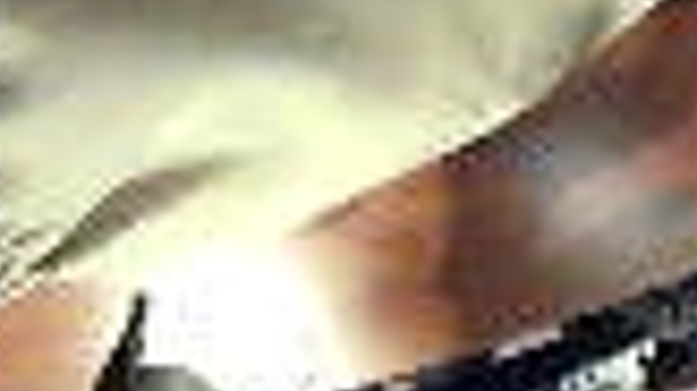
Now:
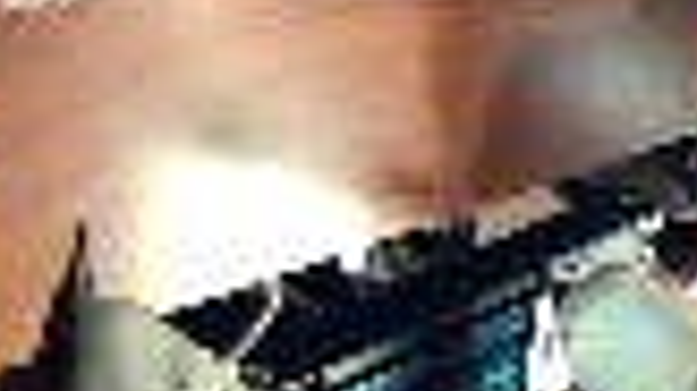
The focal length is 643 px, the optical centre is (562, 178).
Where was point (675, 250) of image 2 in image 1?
[661, 372]
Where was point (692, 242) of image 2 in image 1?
[675, 364]
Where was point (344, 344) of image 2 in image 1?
out of view
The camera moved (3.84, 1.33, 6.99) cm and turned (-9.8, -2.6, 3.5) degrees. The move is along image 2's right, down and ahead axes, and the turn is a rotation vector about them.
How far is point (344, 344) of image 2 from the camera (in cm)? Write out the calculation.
Same point in image 1: out of view, so can't triangulate
Estimated depth ≈ 36.9 cm
